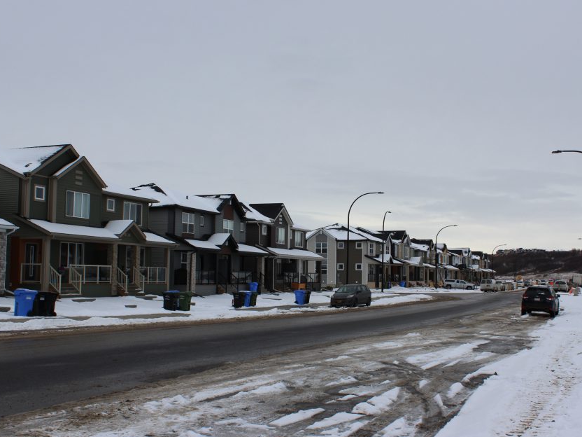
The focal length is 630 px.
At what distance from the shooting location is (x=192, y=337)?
1824cm

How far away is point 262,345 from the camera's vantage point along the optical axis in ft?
53.7

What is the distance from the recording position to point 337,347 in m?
16.0

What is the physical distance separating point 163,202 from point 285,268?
1839cm

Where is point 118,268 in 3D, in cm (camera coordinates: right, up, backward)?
(-990, -288, -3650)

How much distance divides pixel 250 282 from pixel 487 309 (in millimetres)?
18211

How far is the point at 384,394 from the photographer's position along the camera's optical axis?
9.78m

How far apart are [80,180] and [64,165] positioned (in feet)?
3.83

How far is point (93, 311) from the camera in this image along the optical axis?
27.4 metres

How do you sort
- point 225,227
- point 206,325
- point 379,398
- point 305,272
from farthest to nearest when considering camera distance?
point 305,272 > point 225,227 > point 206,325 > point 379,398

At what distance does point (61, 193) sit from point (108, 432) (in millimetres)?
28638

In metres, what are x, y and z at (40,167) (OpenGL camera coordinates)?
(-12.55, 2.54, -31.91)

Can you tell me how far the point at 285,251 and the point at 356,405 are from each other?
154 ft

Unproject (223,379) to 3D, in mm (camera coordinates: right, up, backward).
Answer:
(-1160, -2778, -10873)

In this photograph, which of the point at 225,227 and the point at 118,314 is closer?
the point at 118,314

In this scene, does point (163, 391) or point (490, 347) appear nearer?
point (163, 391)

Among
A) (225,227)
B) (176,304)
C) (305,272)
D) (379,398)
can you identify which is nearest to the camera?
(379,398)

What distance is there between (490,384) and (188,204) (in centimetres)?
3565

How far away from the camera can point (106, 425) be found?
7513 mm

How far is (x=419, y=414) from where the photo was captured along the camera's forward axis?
27.9 feet

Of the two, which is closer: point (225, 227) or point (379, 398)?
point (379, 398)

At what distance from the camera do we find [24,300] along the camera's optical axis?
76.7ft

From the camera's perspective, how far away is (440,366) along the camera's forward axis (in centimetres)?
1289
